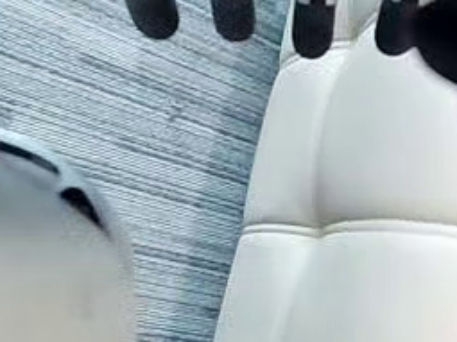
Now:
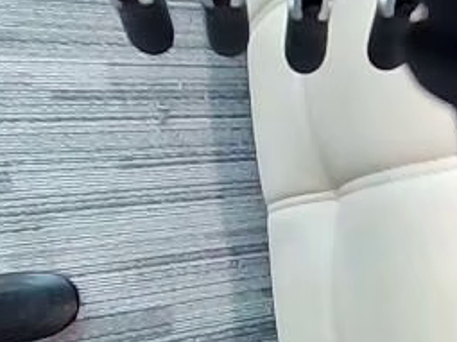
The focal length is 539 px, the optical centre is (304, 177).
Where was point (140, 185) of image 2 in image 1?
[129, 168]
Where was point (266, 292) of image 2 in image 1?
[209, 312]
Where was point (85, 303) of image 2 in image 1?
hidden
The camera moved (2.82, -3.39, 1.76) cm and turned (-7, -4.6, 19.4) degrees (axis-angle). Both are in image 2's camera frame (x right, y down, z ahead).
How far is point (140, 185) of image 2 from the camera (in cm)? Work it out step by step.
Same point in image 1: (129, 168)
Lens distortion: small
With the camera's turn undone = (129, 168) rotated by (7, 4.6, -19.4) degrees = (170, 154)
Parallax in y = 154 - 185 = -31 px
Pixels from centre = 154 - 177 = -23 px
Depth = (focal length * move down - pixels from centre * move ahead) / parallax = (539 * (-3.39) - (-23) * 1.76) / (-31) = (-1827.21 - (-40.48)) / (-31) = -1786.73 / (-31) = 57.6 cm
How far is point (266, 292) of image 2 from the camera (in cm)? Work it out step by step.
Same point in image 1: (209, 312)
Lens distortion: small
With the camera's turn undone = (209, 312) rotated by (7, 4.6, -19.4) degrees = (292, 260)
Parallax in y = 260 - 292 = -32 px
Pixels from centre = 260 - 177 = 83 px
Depth = (focal length * move down - pixels from centre * move ahead) / parallax = (539 * (-3.39) - 83 * 1.76) / (-32) = (-1827.21 - 146.08) / (-32) = -1973.29 / (-32) = 61.7 cm
